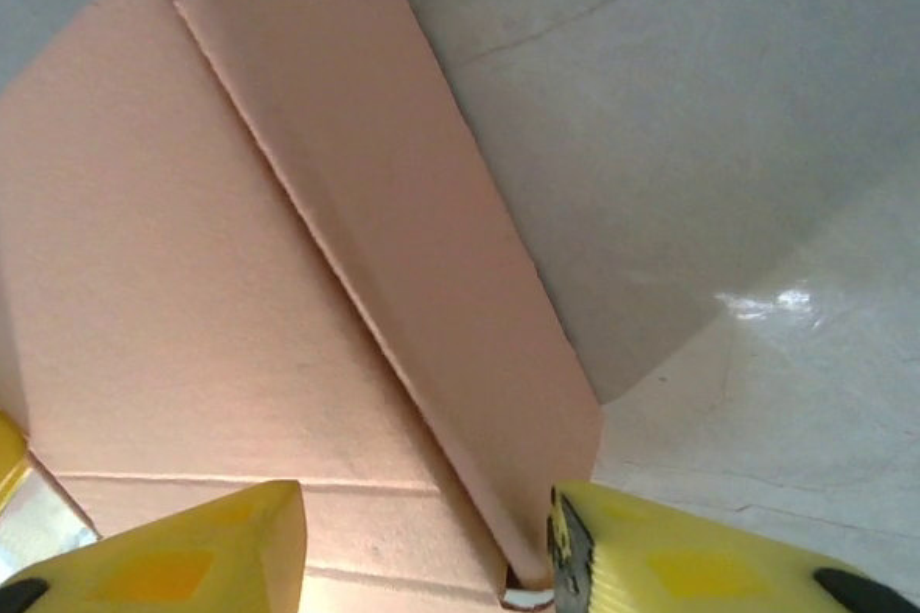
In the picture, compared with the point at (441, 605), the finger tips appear higher.
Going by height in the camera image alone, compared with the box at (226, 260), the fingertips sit lower.
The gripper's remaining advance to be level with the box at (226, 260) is 0.010 m.
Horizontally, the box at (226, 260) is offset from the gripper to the left.
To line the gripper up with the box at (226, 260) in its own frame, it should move 0.028 m left and 0.037 m up.
